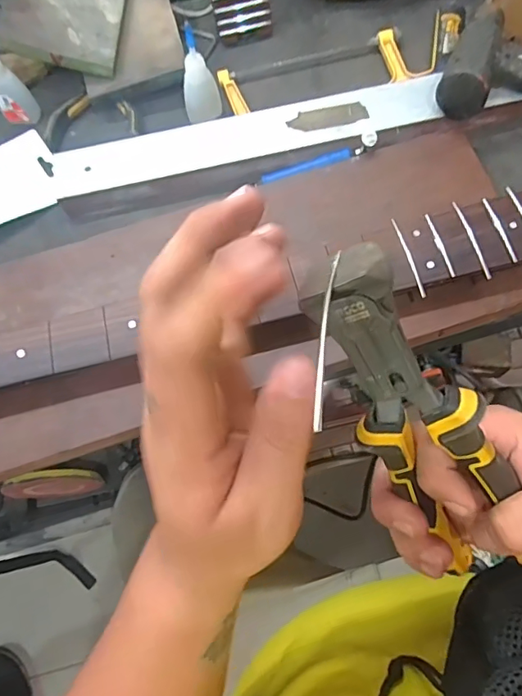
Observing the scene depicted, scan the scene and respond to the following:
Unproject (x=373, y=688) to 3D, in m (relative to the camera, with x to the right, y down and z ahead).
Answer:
(0.071, 0.213, 0.293)

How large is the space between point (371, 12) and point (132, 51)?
253mm

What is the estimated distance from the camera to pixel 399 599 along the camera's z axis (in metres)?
0.36

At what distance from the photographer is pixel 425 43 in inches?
19.00

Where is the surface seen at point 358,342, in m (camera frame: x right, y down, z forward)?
(0.042, -0.002, 0.204)

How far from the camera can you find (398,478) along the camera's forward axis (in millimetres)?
243

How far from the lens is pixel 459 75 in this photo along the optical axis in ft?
1.29

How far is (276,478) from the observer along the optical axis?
180 mm

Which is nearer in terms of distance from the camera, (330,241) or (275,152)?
(330,241)

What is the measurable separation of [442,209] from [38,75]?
1.398 ft

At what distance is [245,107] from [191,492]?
16.22 inches

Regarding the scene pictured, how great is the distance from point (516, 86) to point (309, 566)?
21.23 inches

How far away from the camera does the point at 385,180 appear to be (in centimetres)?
39.7

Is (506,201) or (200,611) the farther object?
(506,201)

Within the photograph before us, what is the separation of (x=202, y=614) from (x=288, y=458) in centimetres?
10.1

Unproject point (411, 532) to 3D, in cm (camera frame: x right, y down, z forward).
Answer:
(7.8, 9.5, 24.2)

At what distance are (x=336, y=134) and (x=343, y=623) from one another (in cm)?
40.7

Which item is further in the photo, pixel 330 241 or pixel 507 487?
pixel 330 241

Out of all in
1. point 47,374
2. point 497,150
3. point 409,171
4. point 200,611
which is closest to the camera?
point 200,611

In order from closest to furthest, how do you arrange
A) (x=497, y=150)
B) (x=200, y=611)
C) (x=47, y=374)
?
(x=200, y=611) < (x=47, y=374) < (x=497, y=150)

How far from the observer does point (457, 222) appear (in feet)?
1.19

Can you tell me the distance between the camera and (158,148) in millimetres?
449

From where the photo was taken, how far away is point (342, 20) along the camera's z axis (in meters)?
0.52
